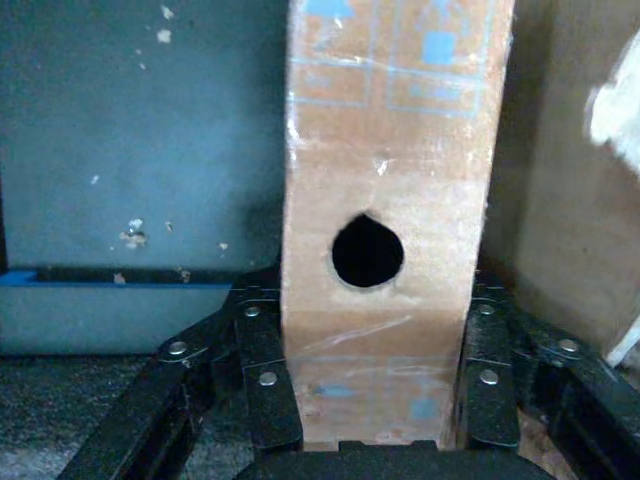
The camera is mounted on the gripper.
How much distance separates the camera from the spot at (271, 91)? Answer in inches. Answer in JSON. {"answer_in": 8.4}
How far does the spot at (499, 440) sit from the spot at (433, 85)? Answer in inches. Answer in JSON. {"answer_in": 2.8}
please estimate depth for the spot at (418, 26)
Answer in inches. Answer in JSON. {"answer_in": 3.6}
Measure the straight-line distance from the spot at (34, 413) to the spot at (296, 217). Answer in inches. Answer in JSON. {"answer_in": 6.1}
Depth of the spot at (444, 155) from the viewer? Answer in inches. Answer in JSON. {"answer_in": 3.9}
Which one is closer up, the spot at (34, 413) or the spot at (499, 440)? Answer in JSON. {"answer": "spot at (499, 440)"}
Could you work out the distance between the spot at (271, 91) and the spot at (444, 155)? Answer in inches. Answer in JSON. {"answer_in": 5.4}
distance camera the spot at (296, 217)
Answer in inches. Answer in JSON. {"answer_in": 3.9}
